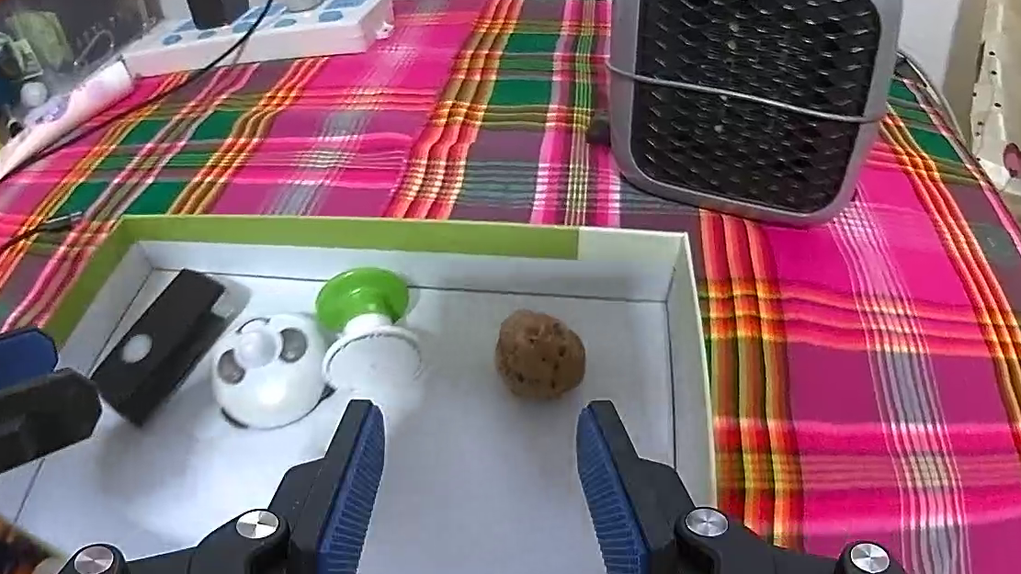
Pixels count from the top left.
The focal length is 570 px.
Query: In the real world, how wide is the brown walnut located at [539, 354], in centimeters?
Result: 3cm
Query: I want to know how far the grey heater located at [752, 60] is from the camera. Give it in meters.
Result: 0.18m
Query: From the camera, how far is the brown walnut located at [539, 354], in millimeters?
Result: 172mm
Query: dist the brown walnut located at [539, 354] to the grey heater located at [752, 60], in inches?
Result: 5in
